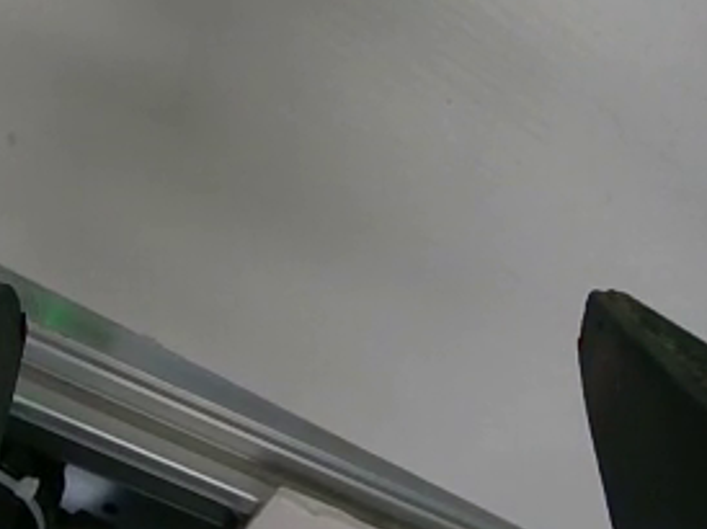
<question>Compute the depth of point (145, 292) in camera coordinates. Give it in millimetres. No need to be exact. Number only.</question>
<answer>345</answer>
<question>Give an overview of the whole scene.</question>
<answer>A plain grey surface fills most of the view, with a silvery metal rail running diagonally along its edge at the lower left. Dark gripper fingers show at the left and right sides. Beyond the rail there is a dark area with some unclear objects, and part of a pale object sits at the bottom edge.</answer>
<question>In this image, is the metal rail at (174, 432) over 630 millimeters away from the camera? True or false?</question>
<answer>false</answer>
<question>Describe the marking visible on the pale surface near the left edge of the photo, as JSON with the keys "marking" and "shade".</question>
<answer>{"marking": "small spot", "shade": "dark grey"}</answer>
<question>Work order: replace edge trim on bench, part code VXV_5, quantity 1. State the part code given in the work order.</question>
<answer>The part code is VXV_5.</answer>
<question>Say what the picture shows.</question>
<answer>The picture shows a mostly bare grey surface bordered by a metal rail, seen between two dark gripper fingers.</answer>
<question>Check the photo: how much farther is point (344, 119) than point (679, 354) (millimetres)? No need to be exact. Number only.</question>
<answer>191</answer>
